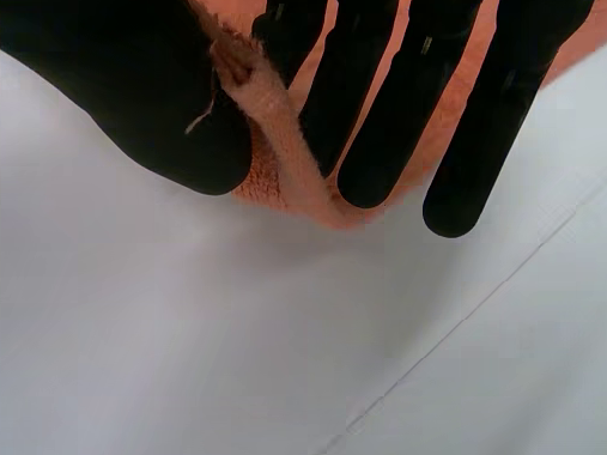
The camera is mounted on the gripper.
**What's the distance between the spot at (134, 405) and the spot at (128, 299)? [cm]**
5.0 centimeters

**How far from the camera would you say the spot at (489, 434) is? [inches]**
9.5 inches

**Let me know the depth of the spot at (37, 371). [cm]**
22.5 centimeters

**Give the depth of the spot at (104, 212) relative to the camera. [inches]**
9.3 inches

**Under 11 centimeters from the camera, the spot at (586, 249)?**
no

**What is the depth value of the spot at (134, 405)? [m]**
0.227 meters

